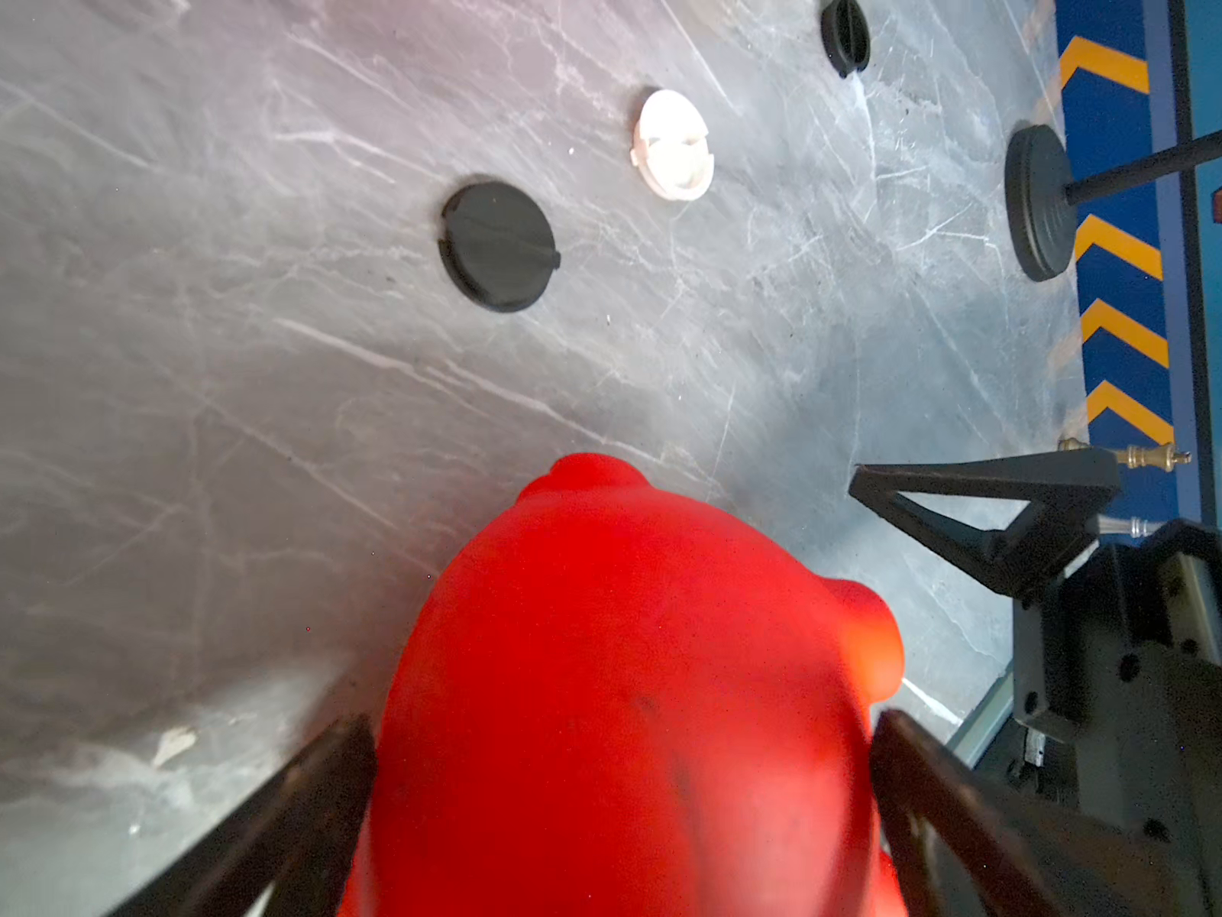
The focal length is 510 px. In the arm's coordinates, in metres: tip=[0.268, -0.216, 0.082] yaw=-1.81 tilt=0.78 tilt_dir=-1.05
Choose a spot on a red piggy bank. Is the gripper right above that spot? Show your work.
Red piggy bank: pixel (638, 682)
Where the gripper would land: (626, 741)
Error right in the picture: about -0.009 m (as if seen from straight overhead; perspective puts the point's pixel right of the landing spot)
Error up in the picture: about 0.016 m
Picture right, in the arm's axes = (cos(yaw), sin(yaw)) = (cos(-1.81), sin(-1.81)) = (-0.237, -0.972)
Picture up, in the arm's axes = (-sin(yaw), cos(yaw)) = (0.972, -0.237)
Move = error right * picture right + error up * picture up = -0.009 * (-0.237, -0.972) + 0.016 * (0.972, -0.237) = (0.018, 0.005) m
Target = tip + move = (0.268, -0.216) + (0.018, 0.005) = (0.286, -0.211) m
Length of the move = sqrt(0.018^2 + 0.005^2) = 0.019 m
Lined up (within 0.02 m)? 0.019 < 0.02, so yes
